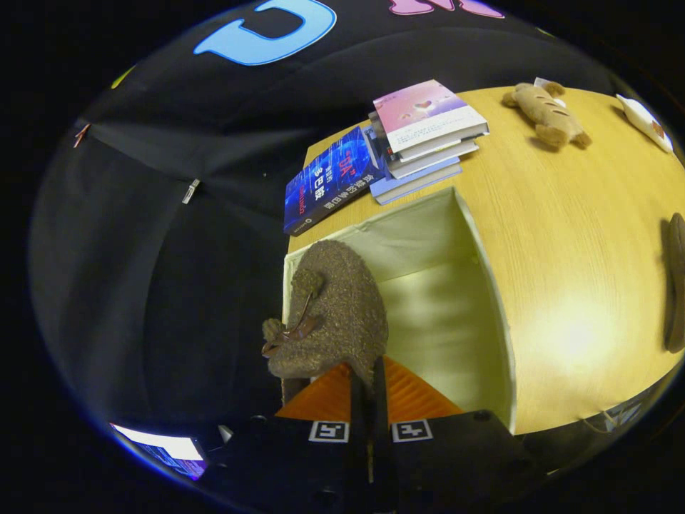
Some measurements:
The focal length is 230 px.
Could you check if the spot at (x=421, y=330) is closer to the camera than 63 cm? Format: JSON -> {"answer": true}
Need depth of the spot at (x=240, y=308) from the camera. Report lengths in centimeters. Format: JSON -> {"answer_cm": 77.9}
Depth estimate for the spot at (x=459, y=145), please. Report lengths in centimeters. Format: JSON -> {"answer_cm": 29.7}
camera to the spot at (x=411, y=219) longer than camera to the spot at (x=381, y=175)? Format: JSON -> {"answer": false}
